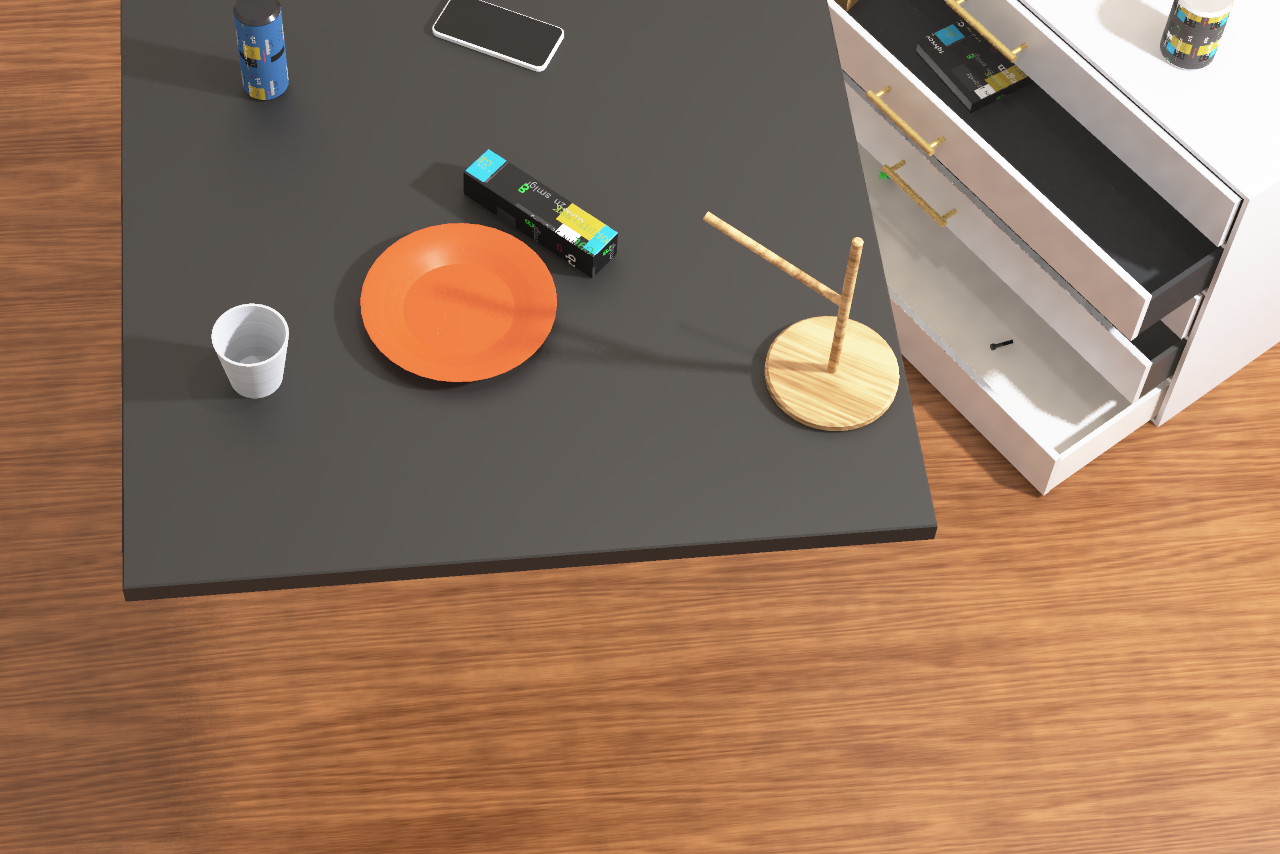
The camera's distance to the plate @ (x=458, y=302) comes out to 272 centimeters.
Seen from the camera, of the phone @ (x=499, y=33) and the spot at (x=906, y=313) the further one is the spot at (x=906, y=313).
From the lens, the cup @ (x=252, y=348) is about 266 centimeters away.
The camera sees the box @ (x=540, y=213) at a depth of 274 centimeters.
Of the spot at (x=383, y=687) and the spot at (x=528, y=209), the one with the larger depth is the spot at (x=383, y=687).
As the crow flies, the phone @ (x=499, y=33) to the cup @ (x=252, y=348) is 53 centimeters.
